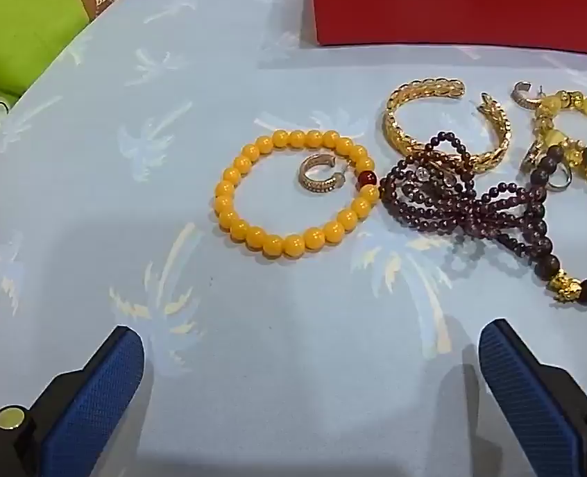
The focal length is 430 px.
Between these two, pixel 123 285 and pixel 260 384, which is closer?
pixel 260 384

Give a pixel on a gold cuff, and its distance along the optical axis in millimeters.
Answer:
(402, 123), 187 millimeters

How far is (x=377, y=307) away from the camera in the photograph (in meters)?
0.136

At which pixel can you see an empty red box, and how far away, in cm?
(474,12), 20.4 cm

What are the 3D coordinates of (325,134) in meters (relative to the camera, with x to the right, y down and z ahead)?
(0.013, -0.044, 0.179)

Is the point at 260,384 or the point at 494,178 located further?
the point at 494,178

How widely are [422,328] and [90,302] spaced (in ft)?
0.387

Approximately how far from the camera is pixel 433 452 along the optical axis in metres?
0.106

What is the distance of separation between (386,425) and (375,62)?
7.32 inches

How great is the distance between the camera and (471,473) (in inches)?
3.94

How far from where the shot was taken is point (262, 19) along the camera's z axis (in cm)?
26.5

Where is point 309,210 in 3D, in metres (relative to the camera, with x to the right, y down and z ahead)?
(0.006, -0.011, 0.163)

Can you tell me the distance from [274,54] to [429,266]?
160 mm

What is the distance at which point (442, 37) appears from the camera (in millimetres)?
221

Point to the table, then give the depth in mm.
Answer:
(280, 377), 125 mm

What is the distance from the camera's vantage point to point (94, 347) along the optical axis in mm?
136

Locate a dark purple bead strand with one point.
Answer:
[454,203]

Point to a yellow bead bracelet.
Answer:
(239, 224)

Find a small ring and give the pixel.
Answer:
(323, 173)

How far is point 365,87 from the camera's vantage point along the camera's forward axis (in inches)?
8.09

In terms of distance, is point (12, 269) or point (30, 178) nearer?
point (12, 269)

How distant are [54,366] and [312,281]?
9.8cm

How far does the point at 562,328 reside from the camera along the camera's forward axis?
0.121 meters
